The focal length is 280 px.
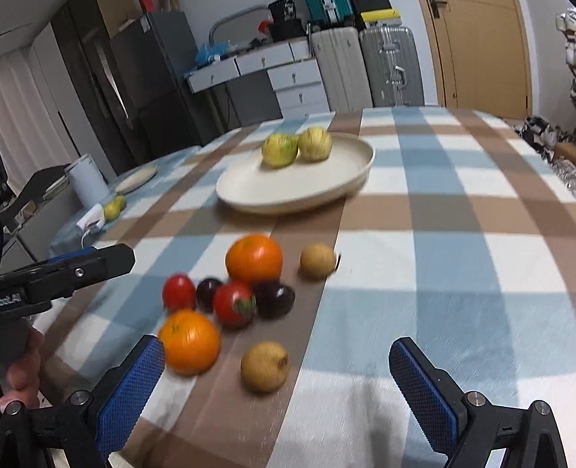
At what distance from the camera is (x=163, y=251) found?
29.8 centimetres

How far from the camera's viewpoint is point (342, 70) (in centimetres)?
154.7

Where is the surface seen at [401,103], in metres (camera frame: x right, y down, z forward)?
(0.744, -0.876, 1.553)

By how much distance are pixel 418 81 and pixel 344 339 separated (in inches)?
72.91

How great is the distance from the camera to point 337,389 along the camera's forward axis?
131 mm

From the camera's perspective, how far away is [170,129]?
82.76 inches

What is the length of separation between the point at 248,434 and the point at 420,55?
8.089 feet

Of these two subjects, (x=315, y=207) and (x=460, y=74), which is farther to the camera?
(x=460, y=74)

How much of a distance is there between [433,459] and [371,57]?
1.90 meters

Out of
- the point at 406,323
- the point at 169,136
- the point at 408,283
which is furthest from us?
the point at 169,136

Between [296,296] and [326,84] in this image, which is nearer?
[296,296]

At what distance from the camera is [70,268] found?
0.11 m

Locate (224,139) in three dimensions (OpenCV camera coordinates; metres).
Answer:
(-0.160, -0.247, 0.669)

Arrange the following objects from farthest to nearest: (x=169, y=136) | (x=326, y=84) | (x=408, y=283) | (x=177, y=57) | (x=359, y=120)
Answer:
1. (x=169, y=136)
2. (x=177, y=57)
3. (x=326, y=84)
4. (x=359, y=120)
5. (x=408, y=283)

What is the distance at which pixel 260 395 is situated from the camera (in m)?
0.14

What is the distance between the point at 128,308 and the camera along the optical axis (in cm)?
23.0

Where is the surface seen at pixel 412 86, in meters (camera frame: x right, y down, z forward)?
(0.801, -0.975, 1.461)

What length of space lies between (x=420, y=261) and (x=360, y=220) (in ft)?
0.24

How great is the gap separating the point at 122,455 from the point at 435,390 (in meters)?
0.19

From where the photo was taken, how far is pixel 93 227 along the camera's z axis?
69.3 centimetres

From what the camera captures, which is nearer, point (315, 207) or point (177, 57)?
point (315, 207)

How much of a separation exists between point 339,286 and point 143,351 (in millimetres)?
139

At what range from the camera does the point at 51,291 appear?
0.09m
